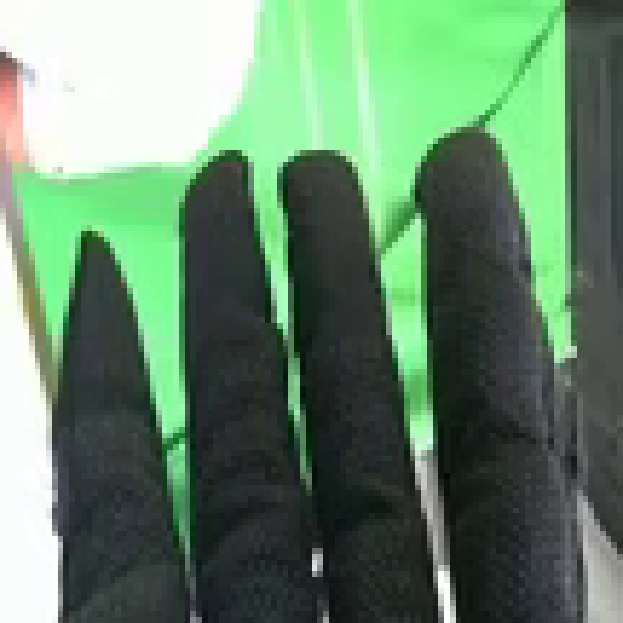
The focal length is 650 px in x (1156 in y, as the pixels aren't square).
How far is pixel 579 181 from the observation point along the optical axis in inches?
91.38

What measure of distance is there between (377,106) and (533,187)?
33.7cm

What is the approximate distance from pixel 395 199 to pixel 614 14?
3.955ft

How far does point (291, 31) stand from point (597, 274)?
151.8 cm

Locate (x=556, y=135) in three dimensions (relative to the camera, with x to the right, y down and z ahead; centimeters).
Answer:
(49.6, -19.8, 134.2)

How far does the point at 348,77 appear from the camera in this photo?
4.112ft

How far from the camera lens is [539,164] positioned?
133.5 cm

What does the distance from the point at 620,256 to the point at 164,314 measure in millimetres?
1641

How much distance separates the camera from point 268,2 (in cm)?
122.0

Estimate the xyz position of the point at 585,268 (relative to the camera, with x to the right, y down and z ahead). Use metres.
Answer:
(0.985, -0.085, 2.361)

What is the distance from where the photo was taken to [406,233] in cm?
126.6

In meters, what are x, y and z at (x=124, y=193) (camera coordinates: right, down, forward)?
(-0.339, -0.119, 1.192)

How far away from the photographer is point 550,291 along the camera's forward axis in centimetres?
133.2

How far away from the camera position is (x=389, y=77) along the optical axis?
1.268m

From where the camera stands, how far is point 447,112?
129.3 centimetres

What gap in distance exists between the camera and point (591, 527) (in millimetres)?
2478
